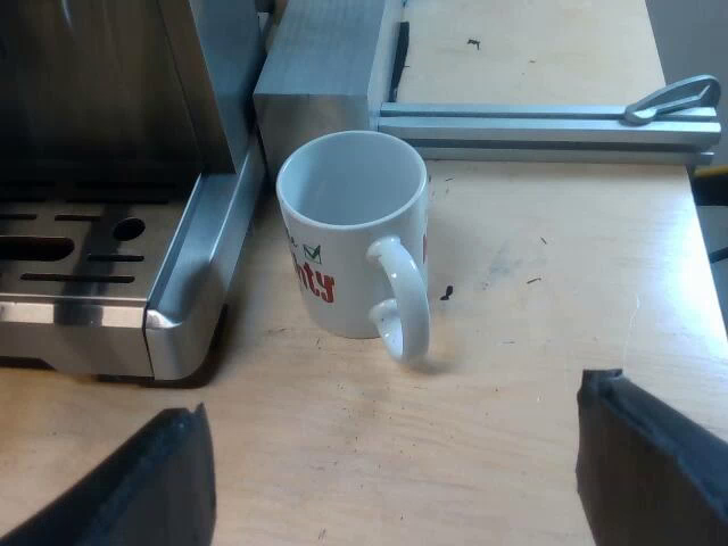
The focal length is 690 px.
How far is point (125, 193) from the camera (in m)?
0.43
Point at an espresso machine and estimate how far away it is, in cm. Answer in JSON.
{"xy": [132, 175], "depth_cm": 44.5}
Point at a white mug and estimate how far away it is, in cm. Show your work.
Position in the image: (353, 187)
Opposite edges: (351, 131), (354, 337)
Size in the image = sqrt((354 - 351)^2 + (337 - 131)^2) = 206 px
Actual size: about 12.1 cm
Distance from the camera = focal length * actual size / size in the image = 690 * 12.1 / 206 = 40.5 cm
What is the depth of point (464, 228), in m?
0.48
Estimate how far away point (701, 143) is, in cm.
49.2
